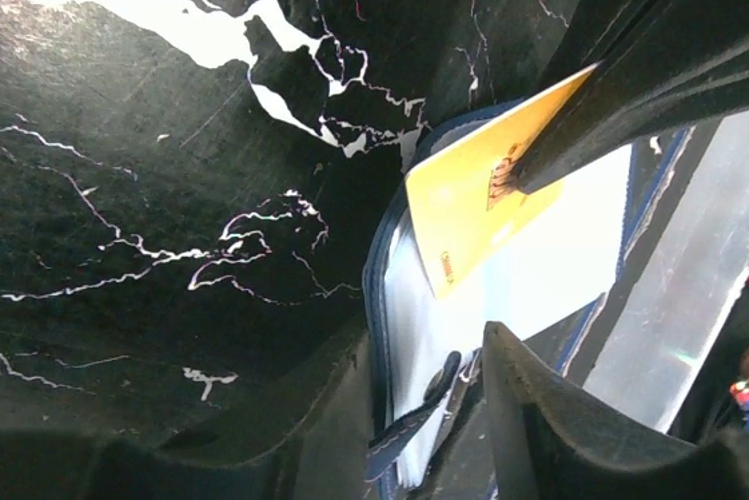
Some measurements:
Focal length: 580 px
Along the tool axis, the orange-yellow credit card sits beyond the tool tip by two centimetres.
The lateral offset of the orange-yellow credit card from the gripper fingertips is one centimetre right.
